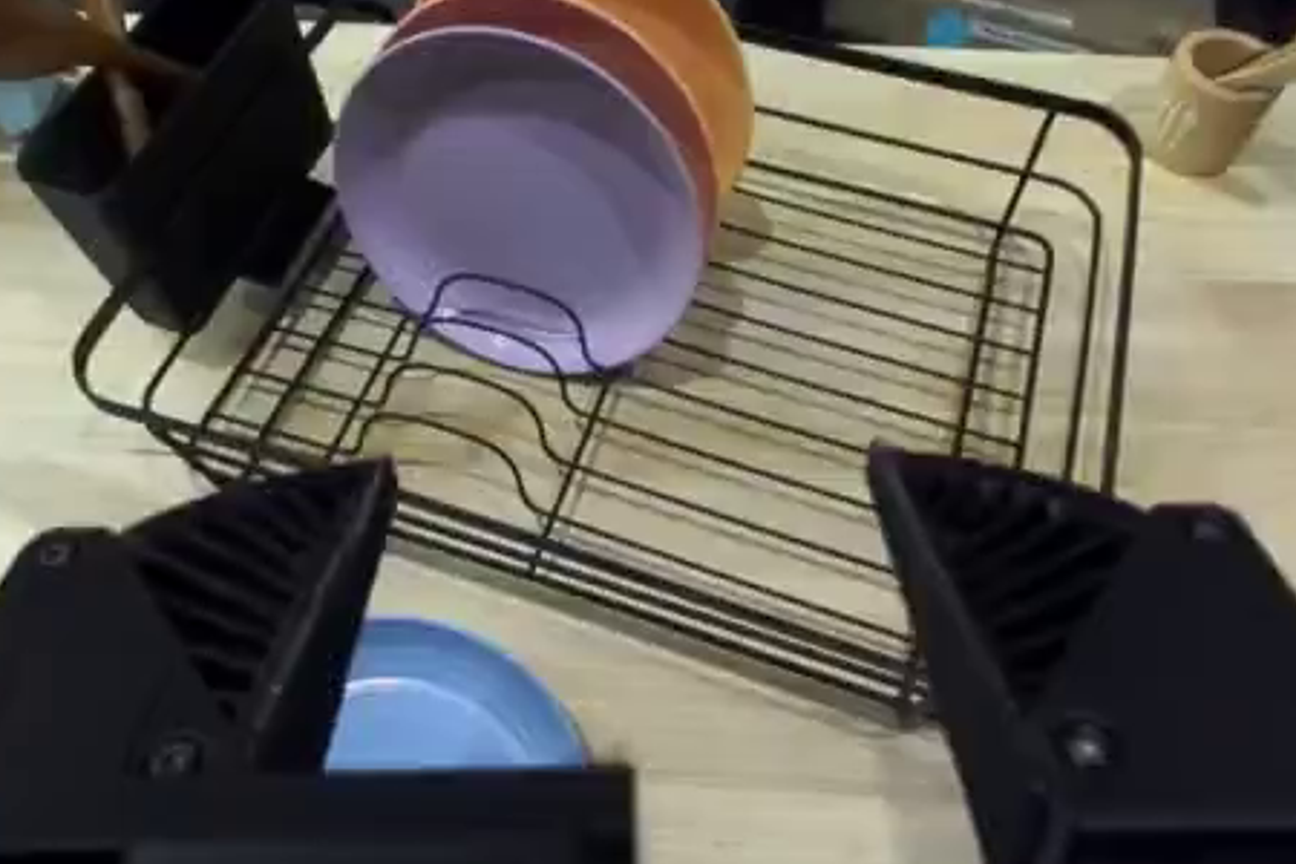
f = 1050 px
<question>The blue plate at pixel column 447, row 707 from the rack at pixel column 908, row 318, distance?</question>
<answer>Close to 30.5 cm.</answer>
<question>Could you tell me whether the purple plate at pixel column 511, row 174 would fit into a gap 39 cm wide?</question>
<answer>Yes.</answer>
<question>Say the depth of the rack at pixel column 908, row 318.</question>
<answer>That's 55.7 cm.</answer>
